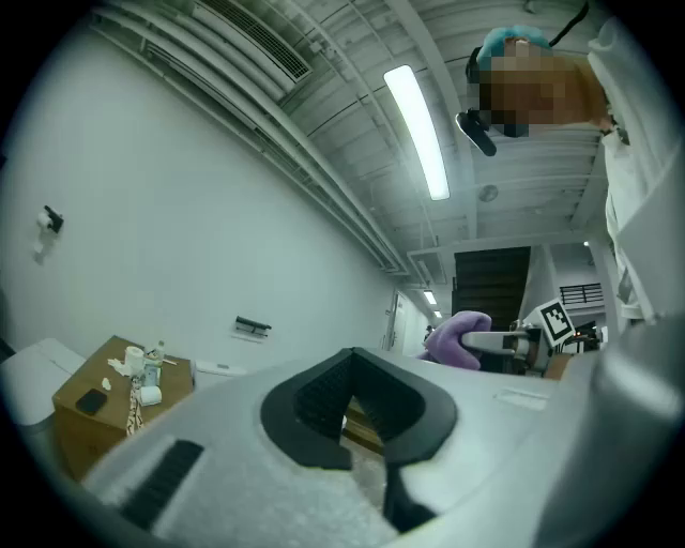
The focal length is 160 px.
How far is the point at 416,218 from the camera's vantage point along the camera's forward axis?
2.229 metres

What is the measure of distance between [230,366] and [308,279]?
114.2 cm

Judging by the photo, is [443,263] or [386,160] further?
[443,263]

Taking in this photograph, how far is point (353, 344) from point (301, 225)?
1841mm

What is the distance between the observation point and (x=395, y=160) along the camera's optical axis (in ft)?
5.016

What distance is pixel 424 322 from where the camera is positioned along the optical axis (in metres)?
4.846

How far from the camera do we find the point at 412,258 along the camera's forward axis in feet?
8.818

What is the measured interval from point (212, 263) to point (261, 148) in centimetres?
122.8

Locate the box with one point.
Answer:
[102, 412]

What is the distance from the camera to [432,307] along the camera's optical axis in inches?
178.11

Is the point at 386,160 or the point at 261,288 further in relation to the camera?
the point at 386,160

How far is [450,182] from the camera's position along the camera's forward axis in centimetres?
154.5

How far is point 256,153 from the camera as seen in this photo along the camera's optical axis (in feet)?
4.403

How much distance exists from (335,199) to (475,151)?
1.569 metres

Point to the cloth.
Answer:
[455,337]

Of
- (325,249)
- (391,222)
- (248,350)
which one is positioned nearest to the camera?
(248,350)

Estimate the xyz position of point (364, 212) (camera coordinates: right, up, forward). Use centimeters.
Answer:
(19.7, 68.0, 187.9)

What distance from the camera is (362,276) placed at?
263.1 cm

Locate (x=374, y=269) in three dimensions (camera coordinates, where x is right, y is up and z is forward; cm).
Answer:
(48.2, -0.7, 296.3)
